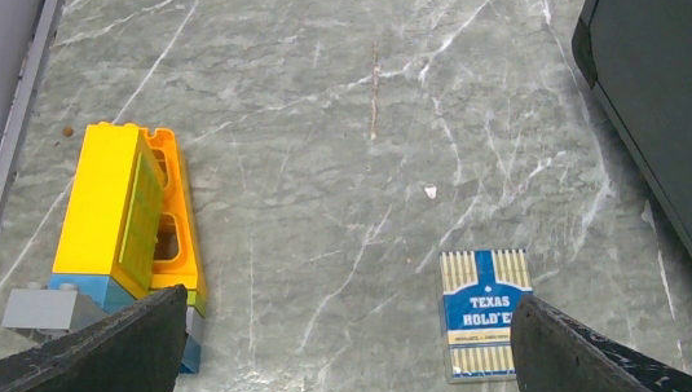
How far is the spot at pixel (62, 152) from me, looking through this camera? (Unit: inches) From the viewpoint of this photo, the spot at pixel (62, 152) is 17.8 in away.
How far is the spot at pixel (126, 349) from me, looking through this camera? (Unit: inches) From the viewpoint of this photo, the spot at pixel (126, 349) is 4.4 in away.
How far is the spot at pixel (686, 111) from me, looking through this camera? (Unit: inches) From the viewpoint of this photo, the spot at pixel (686, 111) is 12.9 in away.
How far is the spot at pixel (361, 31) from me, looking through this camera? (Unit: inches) From the viewpoint of this photo, the spot at pixel (361, 31) is 20.3 in away.
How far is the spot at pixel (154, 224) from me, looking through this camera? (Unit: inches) From the viewpoint of this photo, the spot at pixel (154, 224) is 15.1 in away.
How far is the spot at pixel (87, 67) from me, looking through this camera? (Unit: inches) From the viewpoint of this photo, the spot at pixel (87, 67) is 19.3 in away.
